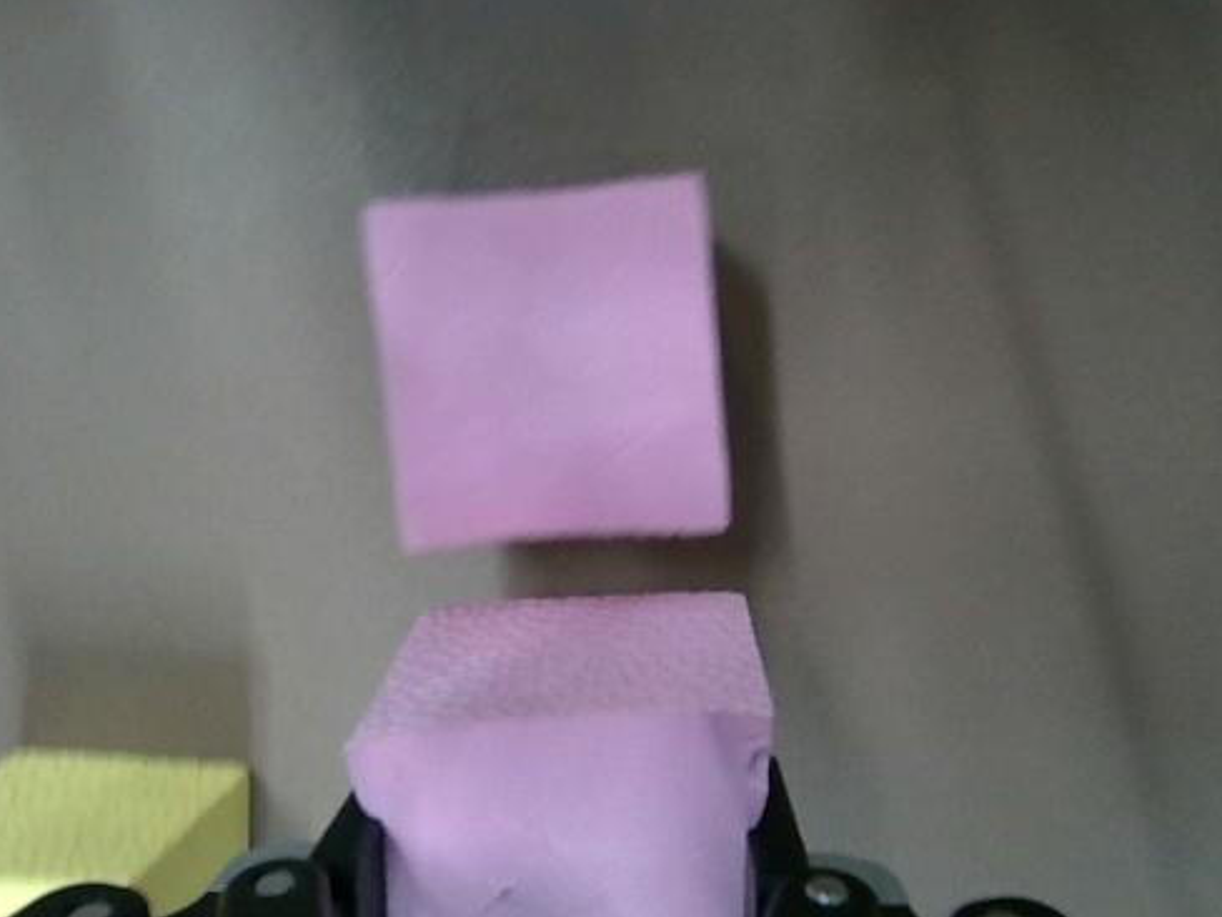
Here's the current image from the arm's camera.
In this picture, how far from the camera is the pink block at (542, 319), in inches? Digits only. 6.7
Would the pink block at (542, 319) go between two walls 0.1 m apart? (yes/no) yes
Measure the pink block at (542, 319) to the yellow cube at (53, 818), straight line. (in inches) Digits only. 6.1
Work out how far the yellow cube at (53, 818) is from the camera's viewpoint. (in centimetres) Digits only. 20.9
